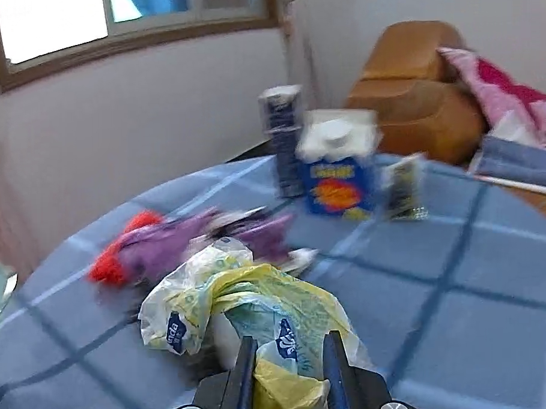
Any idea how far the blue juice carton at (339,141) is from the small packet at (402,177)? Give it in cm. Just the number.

11.4

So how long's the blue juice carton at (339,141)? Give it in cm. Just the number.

11.5

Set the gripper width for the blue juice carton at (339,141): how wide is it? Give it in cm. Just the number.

8.0

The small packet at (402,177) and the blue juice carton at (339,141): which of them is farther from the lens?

small packet

